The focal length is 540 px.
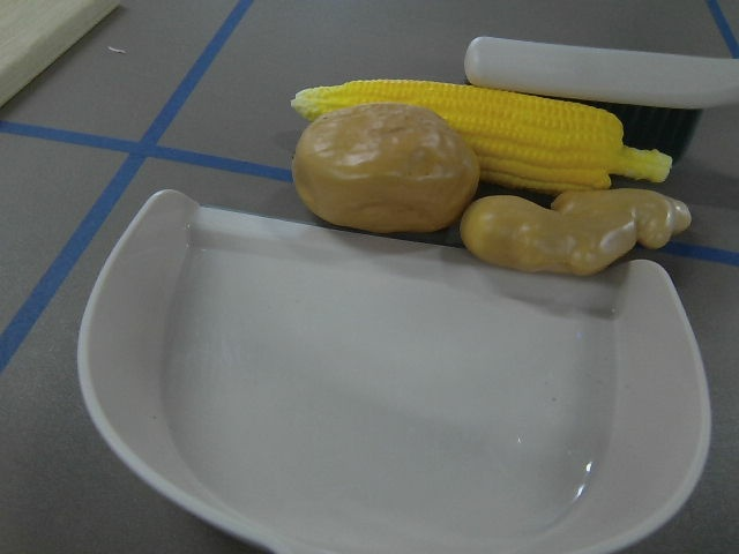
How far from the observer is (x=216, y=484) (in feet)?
0.65

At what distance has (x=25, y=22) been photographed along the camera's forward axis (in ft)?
1.15

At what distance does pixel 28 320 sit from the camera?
0.24 m

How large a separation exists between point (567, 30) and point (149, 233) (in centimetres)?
36.5

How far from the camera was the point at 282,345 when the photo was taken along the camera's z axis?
236 millimetres

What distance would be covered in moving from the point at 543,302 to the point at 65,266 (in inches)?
9.01

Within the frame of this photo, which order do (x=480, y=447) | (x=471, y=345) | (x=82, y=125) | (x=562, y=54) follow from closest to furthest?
(x=480, y=447) < (x=471, y=345) < (x=562, y=54) < (x=82, y=125)

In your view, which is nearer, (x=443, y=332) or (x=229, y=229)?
(x=443, y=332)

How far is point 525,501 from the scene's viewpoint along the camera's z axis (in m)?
0.20

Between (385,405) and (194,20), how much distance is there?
0.33m

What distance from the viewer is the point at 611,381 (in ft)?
0.78

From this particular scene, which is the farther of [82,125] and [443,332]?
[82,125]

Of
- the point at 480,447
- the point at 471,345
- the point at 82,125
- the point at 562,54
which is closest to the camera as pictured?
the point at 480,447

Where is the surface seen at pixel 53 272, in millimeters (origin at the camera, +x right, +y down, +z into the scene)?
(-149, -3, 252)

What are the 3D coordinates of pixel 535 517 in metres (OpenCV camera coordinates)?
(0.061, 0.088, 0.199)

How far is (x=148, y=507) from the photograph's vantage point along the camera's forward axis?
19.3 centimetres

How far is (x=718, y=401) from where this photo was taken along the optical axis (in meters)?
0.24

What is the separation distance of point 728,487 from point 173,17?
0.44 metres

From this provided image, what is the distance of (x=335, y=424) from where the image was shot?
8.50 inches

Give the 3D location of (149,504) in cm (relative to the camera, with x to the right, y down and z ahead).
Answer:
(-8.0, 8.1, 19.4)

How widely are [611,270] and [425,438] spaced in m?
0.13

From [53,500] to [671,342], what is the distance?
0.834 feet
